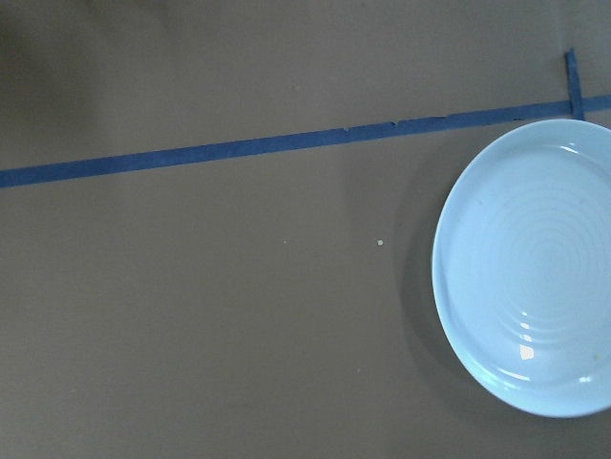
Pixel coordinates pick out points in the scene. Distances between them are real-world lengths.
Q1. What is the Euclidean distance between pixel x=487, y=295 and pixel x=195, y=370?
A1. 0.191 m.

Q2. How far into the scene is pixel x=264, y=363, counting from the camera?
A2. 0.271 m.

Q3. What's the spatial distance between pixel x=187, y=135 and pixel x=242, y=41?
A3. 0.066 m.

